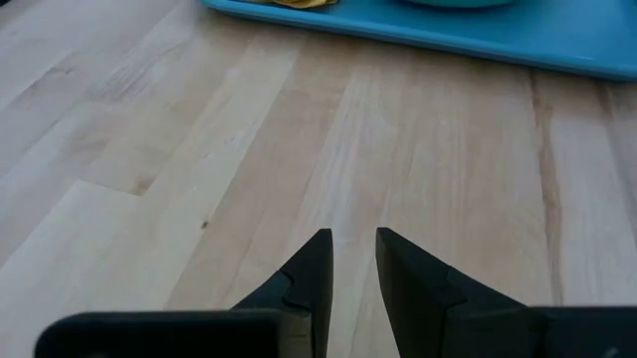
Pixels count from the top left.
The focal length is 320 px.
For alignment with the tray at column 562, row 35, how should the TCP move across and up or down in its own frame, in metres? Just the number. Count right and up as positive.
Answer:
0.206, 0.082
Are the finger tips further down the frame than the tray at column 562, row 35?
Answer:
yes
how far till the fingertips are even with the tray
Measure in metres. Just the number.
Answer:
0.218
